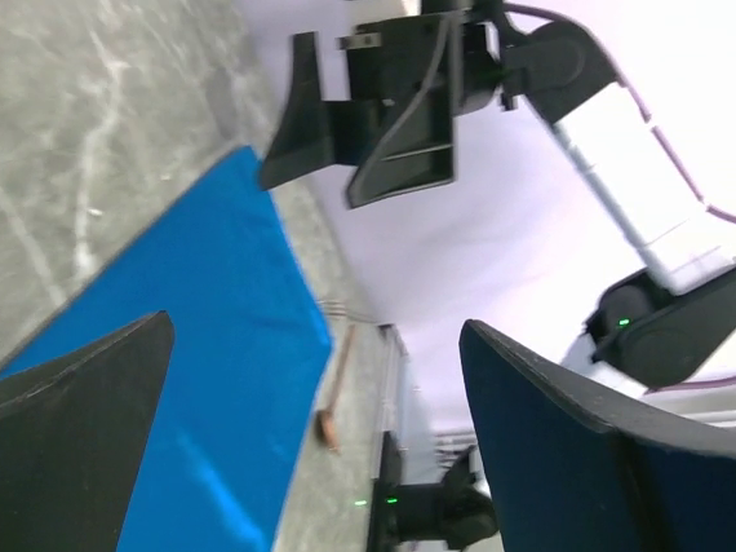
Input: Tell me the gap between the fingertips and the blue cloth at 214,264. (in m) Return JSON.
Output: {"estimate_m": 0.251}
